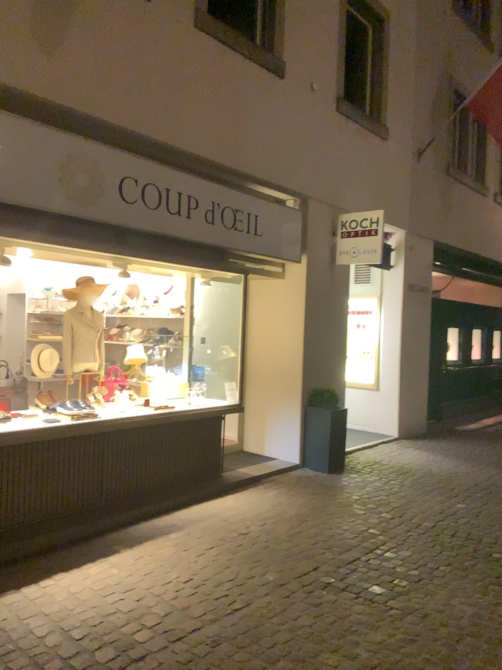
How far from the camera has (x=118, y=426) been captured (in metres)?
4.64

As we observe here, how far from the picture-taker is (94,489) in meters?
4.64

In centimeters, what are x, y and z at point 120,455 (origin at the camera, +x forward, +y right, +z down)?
(476, -111, 109)

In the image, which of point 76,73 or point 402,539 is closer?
point 76,73

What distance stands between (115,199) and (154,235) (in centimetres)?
50

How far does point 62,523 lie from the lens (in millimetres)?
4195

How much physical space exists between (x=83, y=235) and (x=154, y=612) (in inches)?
106

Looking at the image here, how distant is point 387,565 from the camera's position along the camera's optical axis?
12.5 ft

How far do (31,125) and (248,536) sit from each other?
11.0 ft

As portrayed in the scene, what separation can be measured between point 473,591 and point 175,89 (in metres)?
4.33

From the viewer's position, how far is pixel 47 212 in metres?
3.95

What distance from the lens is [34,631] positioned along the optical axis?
2.91 meters

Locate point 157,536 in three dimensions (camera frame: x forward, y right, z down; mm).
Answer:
(4156, -697, 1561)

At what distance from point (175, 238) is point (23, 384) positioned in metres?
1.83

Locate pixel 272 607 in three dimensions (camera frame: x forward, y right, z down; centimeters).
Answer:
(323, 13, 162)

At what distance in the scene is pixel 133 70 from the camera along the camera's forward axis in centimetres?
439

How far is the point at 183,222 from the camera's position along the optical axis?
4.92m

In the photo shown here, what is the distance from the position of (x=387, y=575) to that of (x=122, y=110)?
3898mm

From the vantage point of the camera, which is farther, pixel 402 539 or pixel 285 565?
pixel 402 539

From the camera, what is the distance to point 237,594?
133 inches
